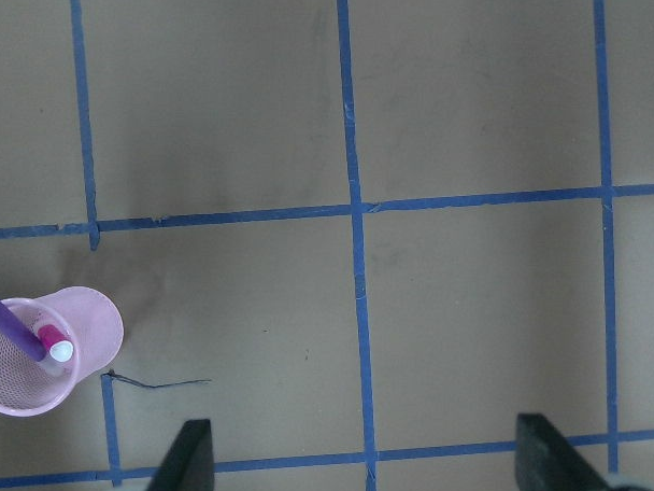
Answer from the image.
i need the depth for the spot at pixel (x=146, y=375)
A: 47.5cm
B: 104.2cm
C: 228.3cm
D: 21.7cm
A
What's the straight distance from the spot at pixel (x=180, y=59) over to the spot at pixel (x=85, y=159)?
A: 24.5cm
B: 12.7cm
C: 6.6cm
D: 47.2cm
B
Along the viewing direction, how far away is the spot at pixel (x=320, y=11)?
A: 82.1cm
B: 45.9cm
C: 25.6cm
B
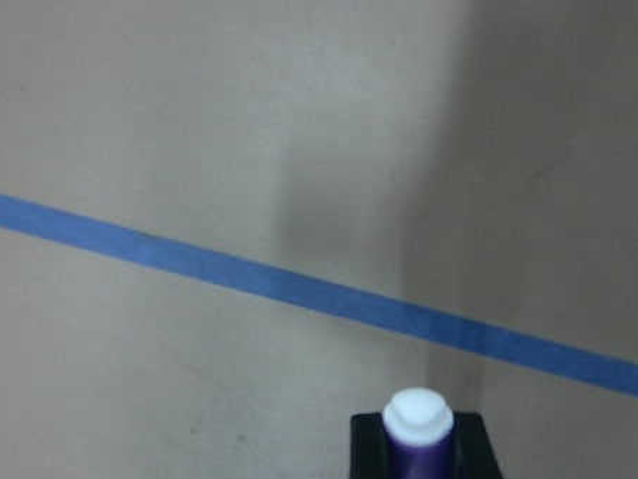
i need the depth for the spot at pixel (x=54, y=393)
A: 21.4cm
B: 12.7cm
A
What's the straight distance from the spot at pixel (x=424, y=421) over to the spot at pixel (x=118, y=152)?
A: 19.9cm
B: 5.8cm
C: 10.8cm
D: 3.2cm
C
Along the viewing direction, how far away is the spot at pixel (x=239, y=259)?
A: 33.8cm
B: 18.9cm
B
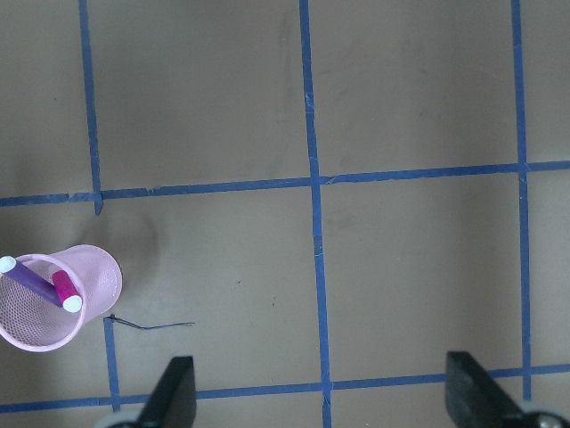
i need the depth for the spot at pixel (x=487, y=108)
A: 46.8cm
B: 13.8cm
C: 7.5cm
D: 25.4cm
A
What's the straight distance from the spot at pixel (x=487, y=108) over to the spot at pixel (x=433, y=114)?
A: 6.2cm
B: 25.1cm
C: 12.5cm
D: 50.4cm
A
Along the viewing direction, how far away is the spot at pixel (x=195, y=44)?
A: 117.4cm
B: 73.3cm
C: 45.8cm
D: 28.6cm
C
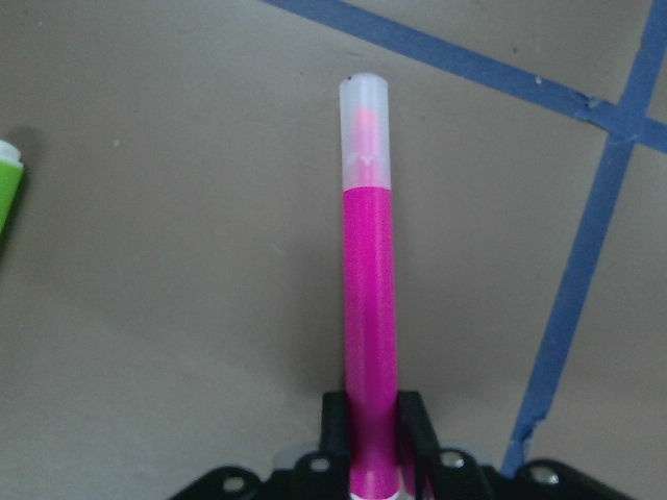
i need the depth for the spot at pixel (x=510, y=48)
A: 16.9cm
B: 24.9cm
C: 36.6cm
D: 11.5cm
A
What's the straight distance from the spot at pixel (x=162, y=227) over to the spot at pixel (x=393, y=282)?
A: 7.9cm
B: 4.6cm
A
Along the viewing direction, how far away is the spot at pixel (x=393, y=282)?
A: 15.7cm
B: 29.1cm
A
